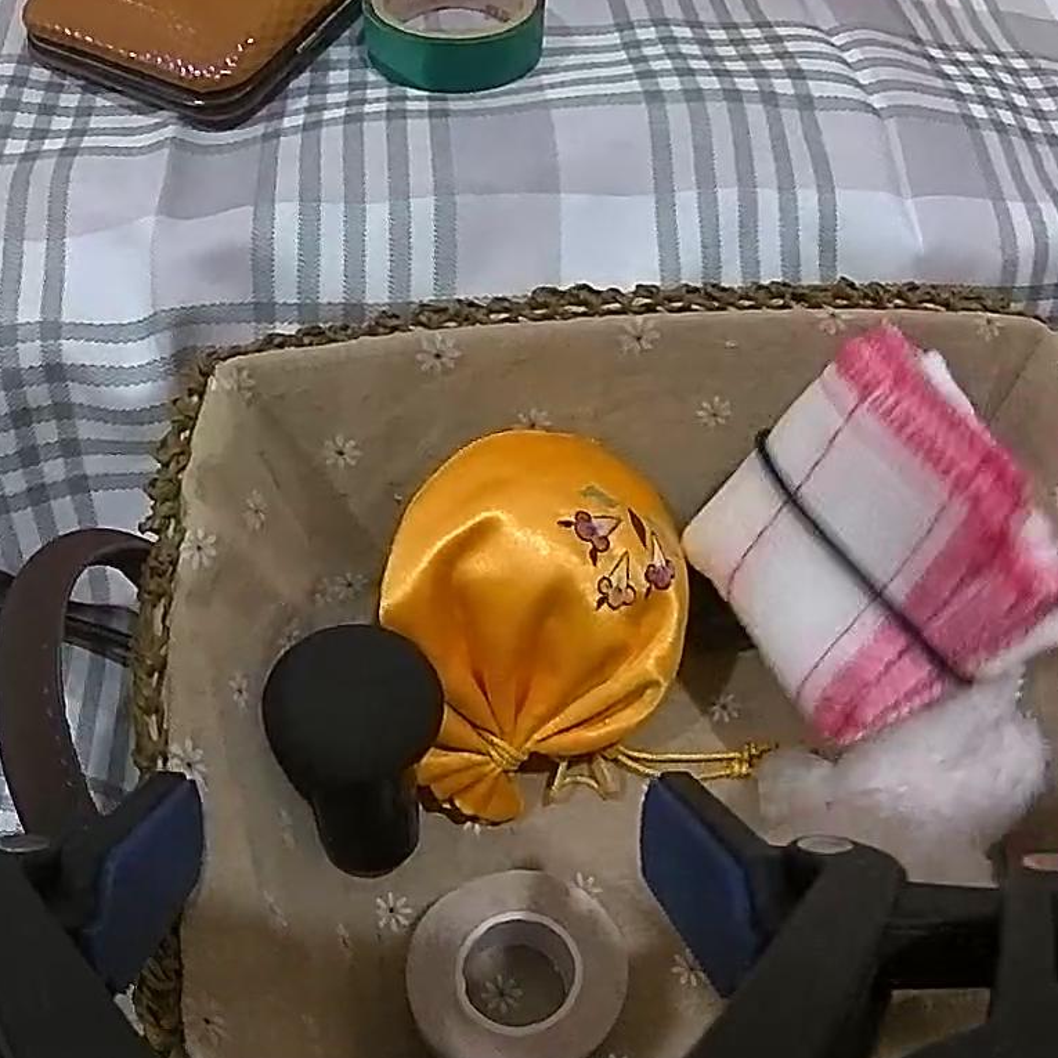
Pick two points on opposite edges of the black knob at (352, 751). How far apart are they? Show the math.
Real size ≈ 3.7 cm
Endpoints: (291, 784), (445, 702)
Apparent size = √((445 - 291)² + (784 - 702)²) = 174 px
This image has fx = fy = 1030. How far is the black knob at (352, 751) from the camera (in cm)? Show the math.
Distance = focal length · real size / apparent size = 1030 · 3.7 / 174 = 21.9 cm
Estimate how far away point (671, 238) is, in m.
0.233
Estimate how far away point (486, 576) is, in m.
0.220
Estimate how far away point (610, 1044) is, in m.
0.217
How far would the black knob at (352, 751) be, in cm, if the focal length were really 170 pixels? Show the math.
Distance = focal length · real size / apparent size = 170 · 3.7 / 174 = 3.6 cm
